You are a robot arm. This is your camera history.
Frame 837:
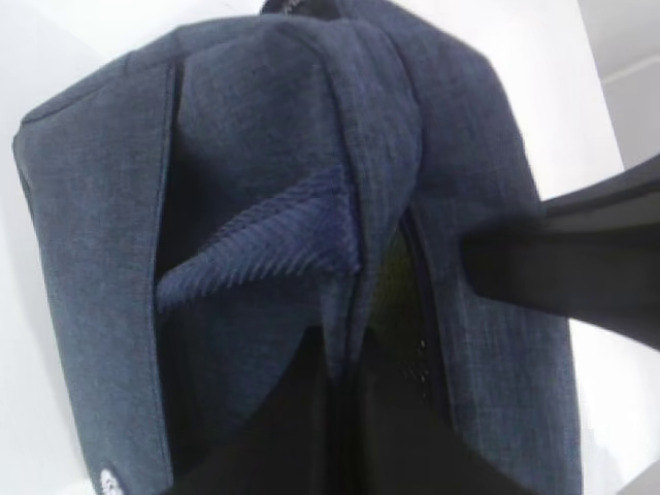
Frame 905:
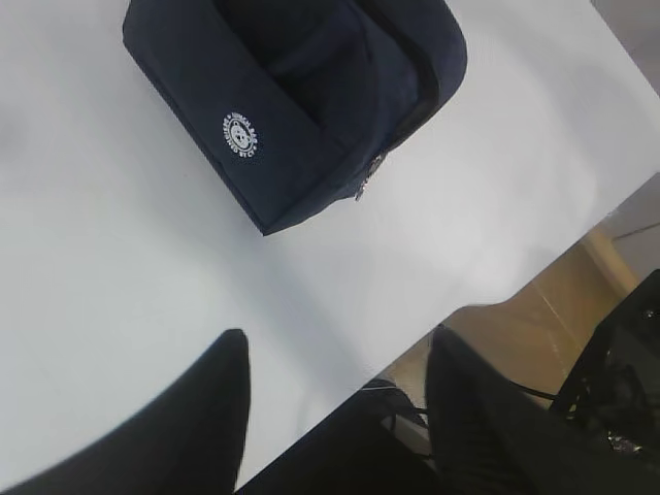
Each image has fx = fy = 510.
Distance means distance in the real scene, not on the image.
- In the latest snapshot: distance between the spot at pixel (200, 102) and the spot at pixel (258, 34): 4 inches
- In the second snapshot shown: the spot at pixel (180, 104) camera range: 17 inches
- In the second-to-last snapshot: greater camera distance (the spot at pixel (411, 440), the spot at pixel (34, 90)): The spot at pixel (34, 90)
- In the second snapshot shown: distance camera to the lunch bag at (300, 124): 14 inches
